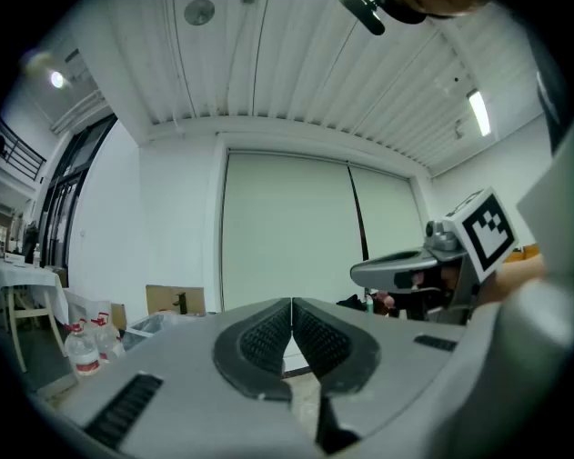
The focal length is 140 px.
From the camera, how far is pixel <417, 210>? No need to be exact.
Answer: ~86 inches
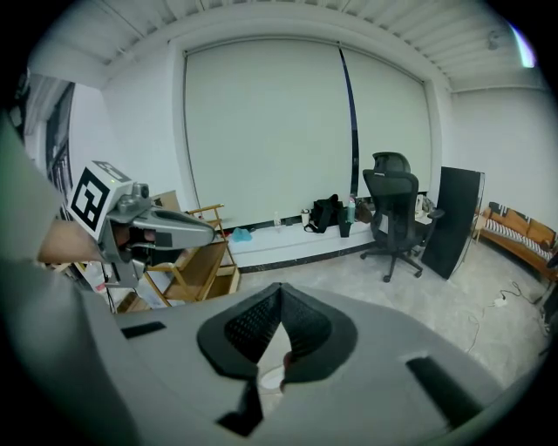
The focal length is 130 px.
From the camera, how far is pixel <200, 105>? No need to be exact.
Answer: ~37 inches
